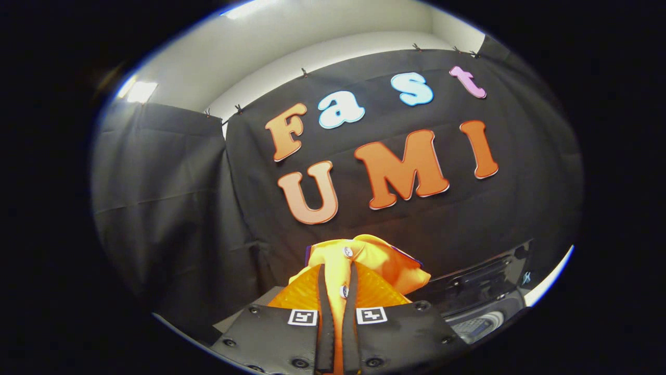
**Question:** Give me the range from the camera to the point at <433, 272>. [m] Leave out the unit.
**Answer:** 0.639

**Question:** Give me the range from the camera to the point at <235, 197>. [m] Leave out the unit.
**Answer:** 0.876

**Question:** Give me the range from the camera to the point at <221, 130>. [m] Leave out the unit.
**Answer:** 0.961

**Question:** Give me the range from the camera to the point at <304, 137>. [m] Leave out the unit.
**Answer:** 0.798

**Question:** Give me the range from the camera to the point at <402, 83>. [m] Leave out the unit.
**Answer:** 0.644

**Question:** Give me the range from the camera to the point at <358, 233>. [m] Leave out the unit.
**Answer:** 0.752

